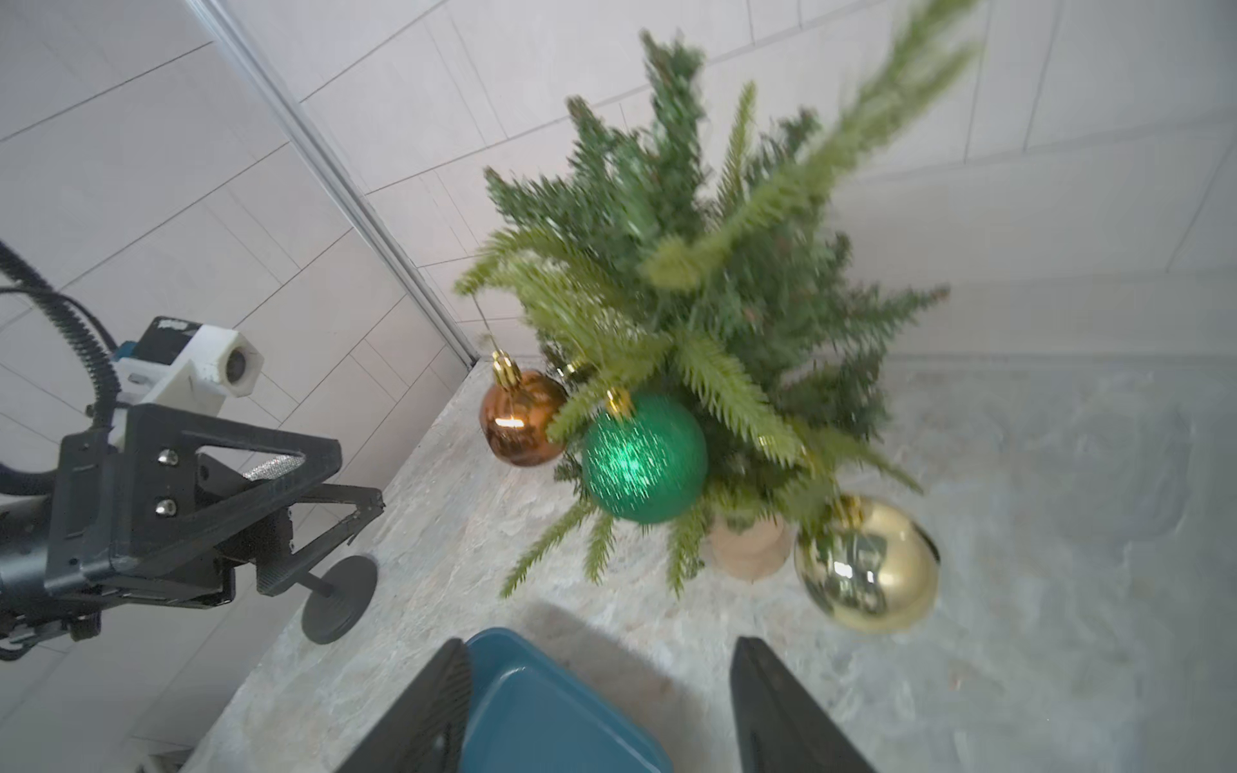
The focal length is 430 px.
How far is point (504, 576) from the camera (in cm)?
54.4
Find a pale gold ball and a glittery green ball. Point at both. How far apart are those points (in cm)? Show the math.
Pale gold ball: at (867, 565), depth ≈ 18.8 cm
Glittery green ball: at (643, 458), depth ≈ 18.2 cm
Difference across the image ≈ 10.8 cm
Depth difference = 18.8 − 18.2 = 0.6 cm
Total distance = √(difference across the image² + depth difference²) = √(10.8² + 0.6²) = 10.8 cm
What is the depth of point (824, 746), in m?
0.064
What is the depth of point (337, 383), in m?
0.744
